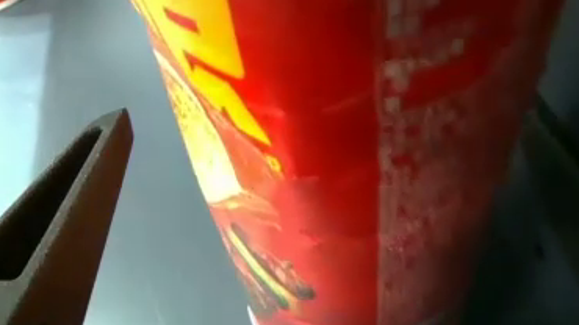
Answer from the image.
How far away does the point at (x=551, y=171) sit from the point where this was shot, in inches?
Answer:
4.1 in
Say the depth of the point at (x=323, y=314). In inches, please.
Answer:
4.1 in
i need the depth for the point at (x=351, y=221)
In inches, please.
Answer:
3.0 in
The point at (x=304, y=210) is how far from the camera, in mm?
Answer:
76 mm
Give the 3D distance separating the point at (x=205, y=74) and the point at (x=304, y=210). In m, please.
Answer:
0.026 m
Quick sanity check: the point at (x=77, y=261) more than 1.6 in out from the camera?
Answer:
Yes
